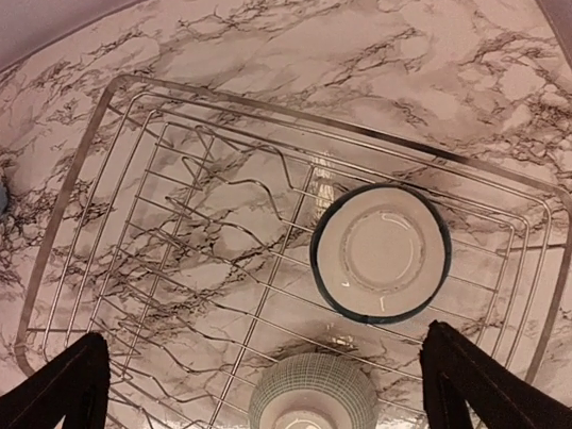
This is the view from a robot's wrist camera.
**Question:** What's the z-distance of the upside-down bowls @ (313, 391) from the camera in m?
**Answer:** ~0.235 m.

**Question:** Measure the sideways offset of the upside-down bowls from the jaws. [m]
**Answer:** 0.039 m to the right.

**Question:** In the gripper frame, where vertically is the upside-down bowls compared with the gripper's line of pointing in m?
**Answer:** 0.161 m down.

